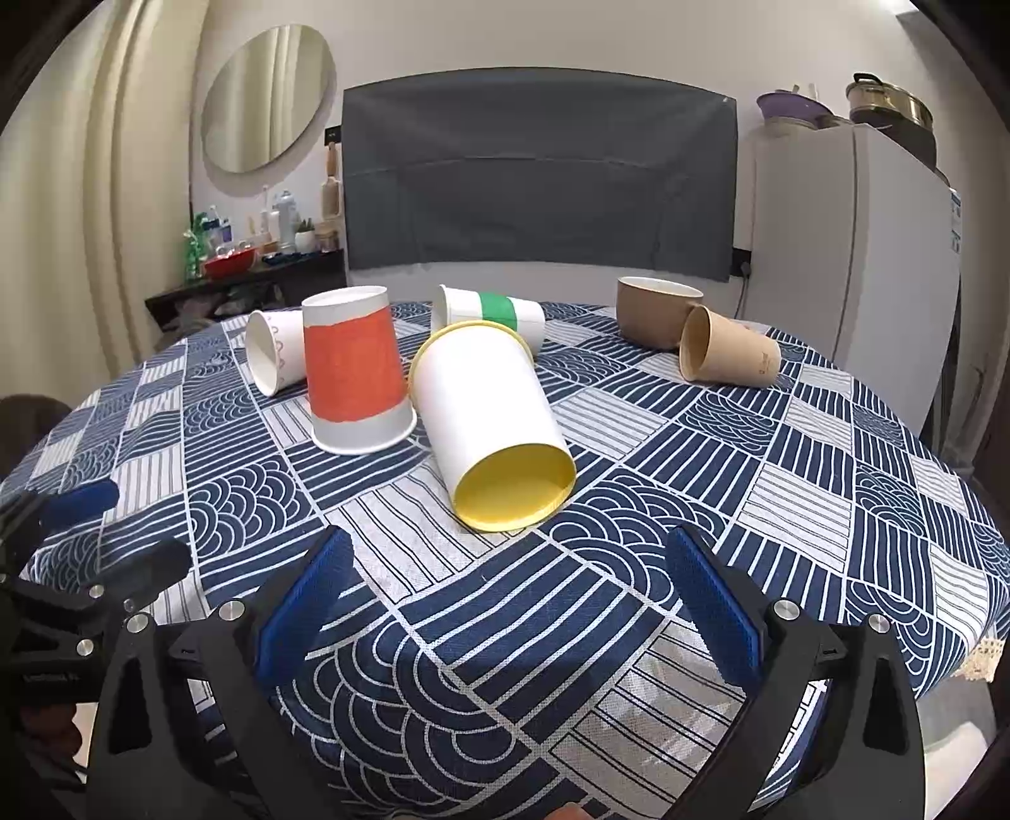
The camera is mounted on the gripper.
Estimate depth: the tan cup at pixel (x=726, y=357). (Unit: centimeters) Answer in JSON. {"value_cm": 28.9}
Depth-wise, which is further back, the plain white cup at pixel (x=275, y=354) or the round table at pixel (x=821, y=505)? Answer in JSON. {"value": "plain white cup"}
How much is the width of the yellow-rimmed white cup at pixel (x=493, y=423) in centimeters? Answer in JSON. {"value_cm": 5.5}
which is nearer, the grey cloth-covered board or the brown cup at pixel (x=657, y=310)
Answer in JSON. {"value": "brown cup"}
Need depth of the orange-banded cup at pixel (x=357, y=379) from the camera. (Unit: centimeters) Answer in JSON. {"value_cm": 20.9}
